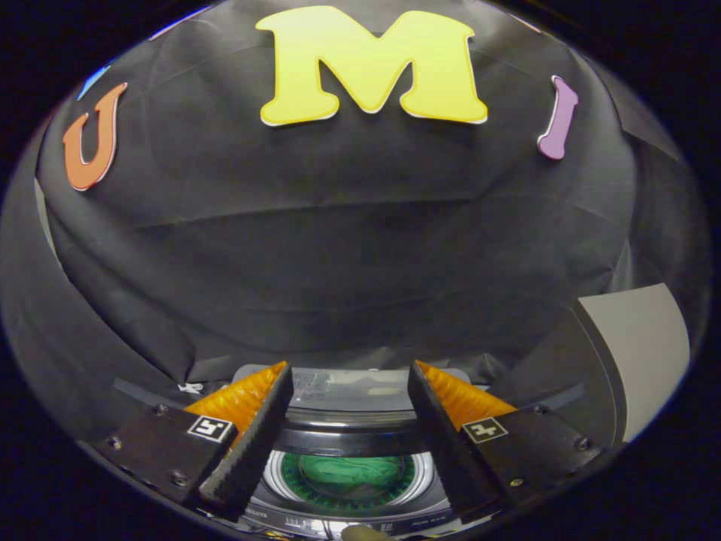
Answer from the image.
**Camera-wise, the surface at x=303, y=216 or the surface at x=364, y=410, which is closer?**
surface at x=364, y=410

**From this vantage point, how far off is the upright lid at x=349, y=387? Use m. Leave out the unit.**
0.278

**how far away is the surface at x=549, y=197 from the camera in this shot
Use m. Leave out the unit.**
0.424

